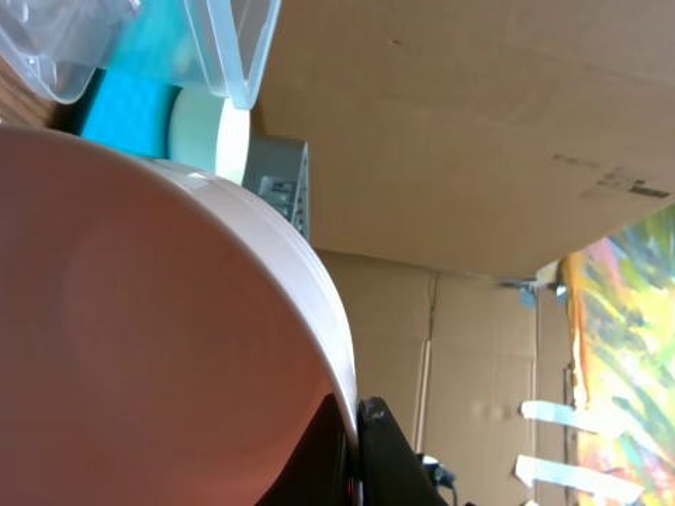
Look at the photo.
I need to know which of point 80,63 and point 499,149 is farther from the camera.
point 499,149
How much deeper does point 446,332 sit in the image than point 356,44 (inches)?
26.6
how about point 574,288, is it farther than 22 inches from the camera
(yes/no)
yes
Which lies at the greater depth: point 256,51 or point 68,352?
point 256,51
Tell me how far it is between point 446,332 and point 68,352. Report lengths in inches.
46.9
Work out how far point 499,149 is from point 356,44. Report lengths in inches.
11.5
I'm wondering how far point 256,51 is from point 80,63. Report lengths in inches.
3.9
